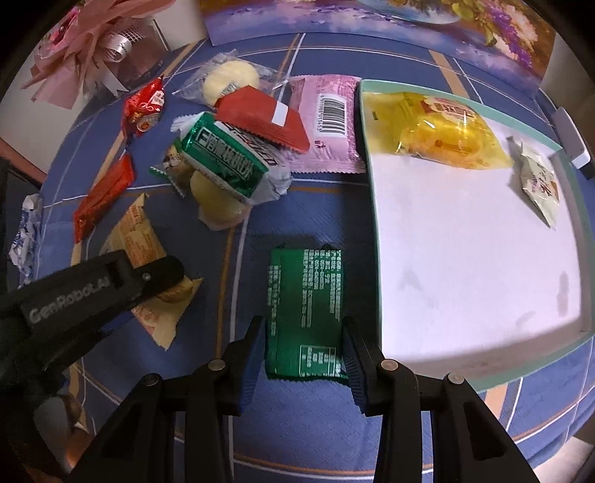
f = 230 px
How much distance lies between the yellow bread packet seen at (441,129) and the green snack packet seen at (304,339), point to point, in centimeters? ~15.2 cm.
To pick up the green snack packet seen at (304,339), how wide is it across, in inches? ~1.3 in.
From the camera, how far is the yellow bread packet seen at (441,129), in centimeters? ~11.0 cm.
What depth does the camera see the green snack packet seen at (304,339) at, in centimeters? ~10.0 cm.
